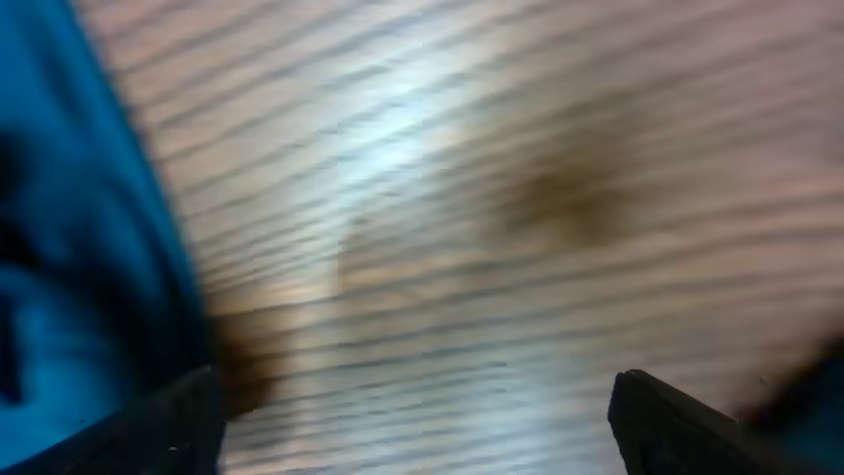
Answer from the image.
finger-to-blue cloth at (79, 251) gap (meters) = 0.14
